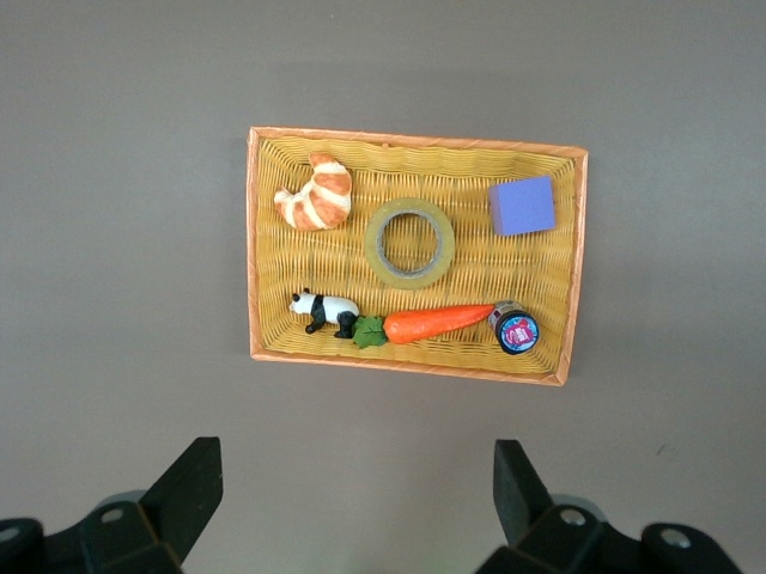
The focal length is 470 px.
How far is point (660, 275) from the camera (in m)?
0.599
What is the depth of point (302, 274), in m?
0.625
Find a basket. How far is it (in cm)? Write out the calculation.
Location: (530, 269)
Edges: (247, 245), (581, 266)
Span in pixels = sqrt((581 - 247)**2 + (266 - 245)**2) = 335 px
Physical span ~ 39.7 cm
Distance from the camera = focal length * physical span / span in pixels = 470 * 39.7 / 335 = 55.7 cm
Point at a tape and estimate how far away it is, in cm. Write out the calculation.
Location: (421, 278)
Edges: (409, 197), (409, 288)
Span in pixels = 288 - 197 = 91 px
Physical span ~ 11.0 cm
Distance from the camera = focal length * physical span / span in pixels = 470 * 11.0 / 91 = 56.8 cm
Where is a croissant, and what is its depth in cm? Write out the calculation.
Location: (320, 206)
Edges: (292, 226), (344, 169)
Span in pixels = sqrt((344 - 292)**2 + (226 - 169)**2) = 77 px
Physical span ~ 9.6 cm
Distance from the camera = focal length * physical span / span in pixels = 470 * 9.6 / 77 = 58.6 cm
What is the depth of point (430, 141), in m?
0.534
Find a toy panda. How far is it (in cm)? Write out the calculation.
Location: (326, 310)
Edges: (289, 306), (353, 322)
Span in pixels = sqrt((353 - 289)**2 + (322 - 306)**2) = 66 px
Physical span ~ 8.6 cm
Distance from the camera = focal length * physical span / span in pixels = 470 * 8.6 / 66 = 61.2 cm
